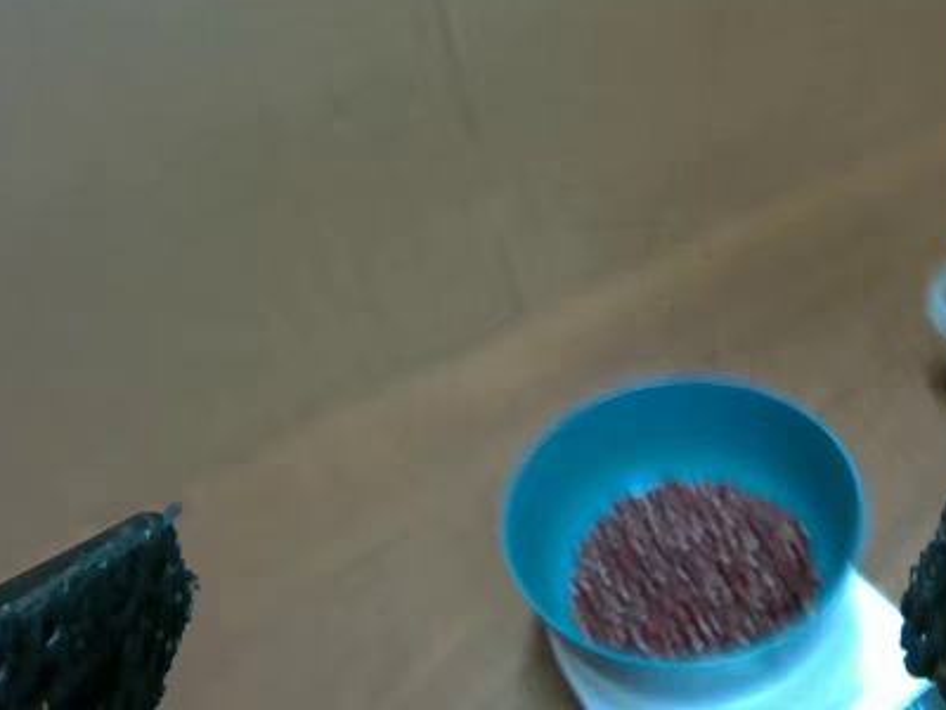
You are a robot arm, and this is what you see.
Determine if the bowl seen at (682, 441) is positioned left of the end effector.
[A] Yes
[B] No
B
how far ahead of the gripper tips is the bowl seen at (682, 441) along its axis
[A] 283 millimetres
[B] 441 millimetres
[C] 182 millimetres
A
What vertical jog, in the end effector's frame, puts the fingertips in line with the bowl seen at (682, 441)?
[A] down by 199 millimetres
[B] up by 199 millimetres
A
